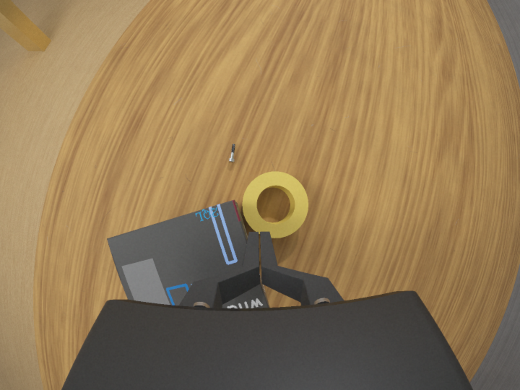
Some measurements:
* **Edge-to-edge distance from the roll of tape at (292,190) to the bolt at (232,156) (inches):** 1.0
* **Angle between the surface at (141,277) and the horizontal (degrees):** 0
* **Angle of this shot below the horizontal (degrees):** 84
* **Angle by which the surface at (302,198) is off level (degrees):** 0
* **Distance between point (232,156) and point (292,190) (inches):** 2.4
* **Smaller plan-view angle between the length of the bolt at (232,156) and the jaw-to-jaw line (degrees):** 82
